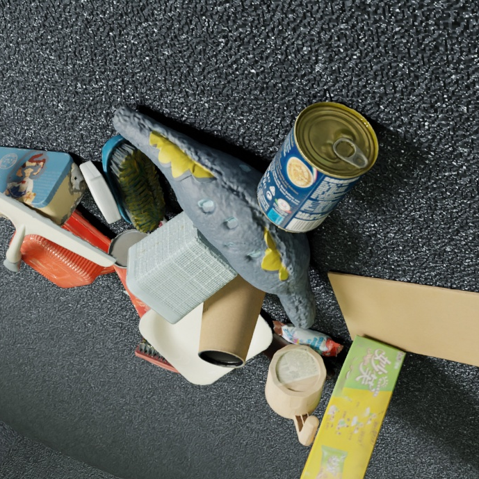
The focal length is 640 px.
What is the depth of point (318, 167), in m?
0.55
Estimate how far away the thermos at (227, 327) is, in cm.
82.8
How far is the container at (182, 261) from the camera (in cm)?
78.3
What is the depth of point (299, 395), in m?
0.88
